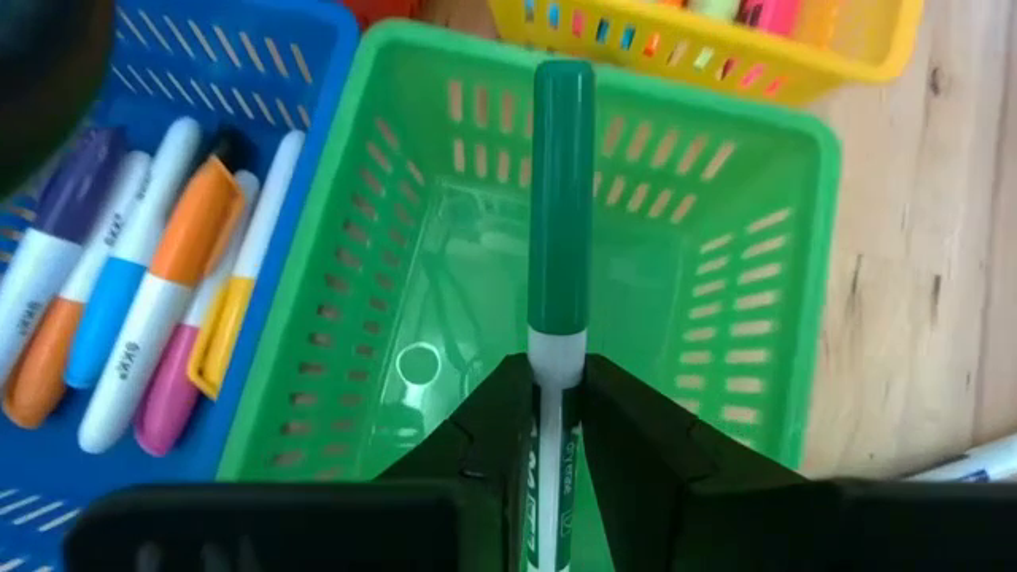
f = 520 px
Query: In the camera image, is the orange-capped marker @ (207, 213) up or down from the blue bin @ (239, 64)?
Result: Down.
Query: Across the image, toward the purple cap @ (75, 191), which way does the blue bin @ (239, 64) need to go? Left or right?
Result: Left.
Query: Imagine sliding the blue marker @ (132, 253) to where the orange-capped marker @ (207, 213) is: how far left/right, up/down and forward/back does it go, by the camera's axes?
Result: Right by 26 millimeters, then up by 11 millimeters, then back by 5 millimeters.
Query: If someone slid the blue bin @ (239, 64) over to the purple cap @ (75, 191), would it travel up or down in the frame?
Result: Down.
